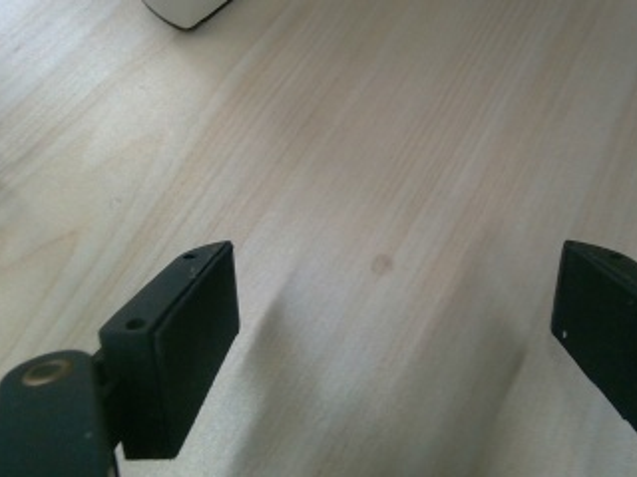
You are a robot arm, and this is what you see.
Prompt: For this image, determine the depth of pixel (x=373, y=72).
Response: 14.9 centimetres

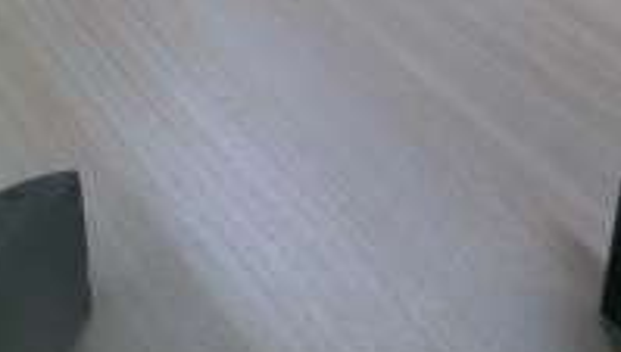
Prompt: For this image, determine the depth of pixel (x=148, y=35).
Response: 12.8 centimetres

